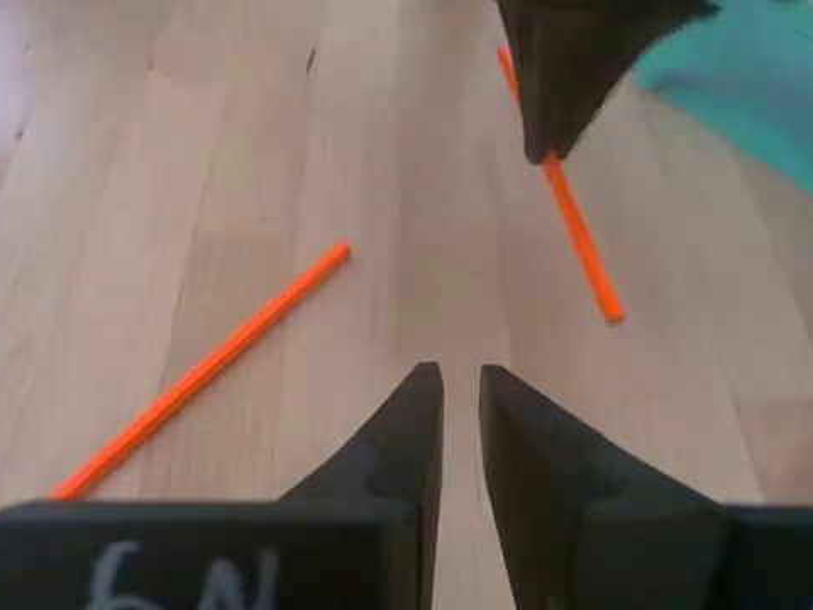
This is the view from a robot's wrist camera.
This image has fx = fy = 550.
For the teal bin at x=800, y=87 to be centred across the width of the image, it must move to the left.
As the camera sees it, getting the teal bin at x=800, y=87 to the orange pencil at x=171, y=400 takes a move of 29.4 cm to the left, 15.0 cm down and 7.8 cm back.
